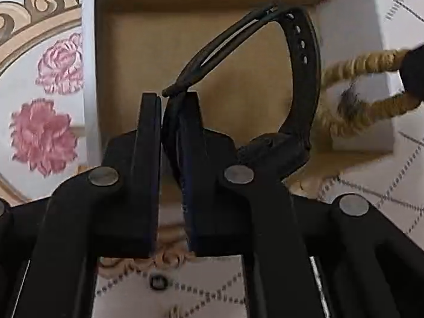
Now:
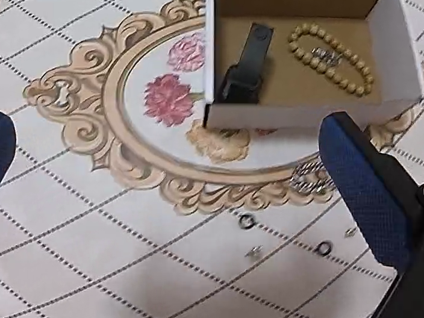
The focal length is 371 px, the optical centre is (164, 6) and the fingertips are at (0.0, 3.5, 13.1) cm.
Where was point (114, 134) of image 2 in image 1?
out of view
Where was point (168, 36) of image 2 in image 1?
[37, 39]
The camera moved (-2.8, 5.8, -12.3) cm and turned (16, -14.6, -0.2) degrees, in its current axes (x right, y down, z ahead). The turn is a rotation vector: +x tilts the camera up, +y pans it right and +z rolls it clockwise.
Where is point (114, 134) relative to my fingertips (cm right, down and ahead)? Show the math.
In image 1: out of view, so can't triangulate
Depth ≈ 30.5 cm
Right of the camera ≈ -4.4 cm
Down from the camera ≈ 11.1 cm
From the fingertips = (right, down, depth) - fingertips = (-4.4, 11.1, 30.5) - (0.0, 3.5, 13.1) = (-4.4, 7.6, 17.4) cm
Would the fingertips close on that exact spot? no
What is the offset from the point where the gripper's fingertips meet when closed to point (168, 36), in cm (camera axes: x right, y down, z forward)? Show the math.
In image 1: (37, 39)
Lens distortion: small
Corrected for the turn = (37, 39) rotated by (-16, 14.6, 0.2) degrees = (132, 144)
Shift in y = 144 - 36 = 108 px
Pixels from centre = 144 - 6 = 138 px
Depth = (focal length * move down - pixels from centre * move ahead) / shift = (371 * 5.8 - 138 * (-12.3)) / 108 = (2151.8 - (-1697.4)) / 108 = 3849.2 / 108 = 35.6 cm
Right of the camera = (x - centre x) * depth / focal length = (168 - 164) * 35.6 / 371 = 0.4 cm
Down from the camera = (y - centre y) * depth / focal length = (36 - 6) * 35.6 / 371 = 2.9 cm
From the fingertips = (right, down, depth) - fingertips = (0.4, 2.9, 35.6) - (0.0, 3.5, 13.1) = (0.4, -0.6, 22.5) cm
Would the fingertips close on that exact spot? no
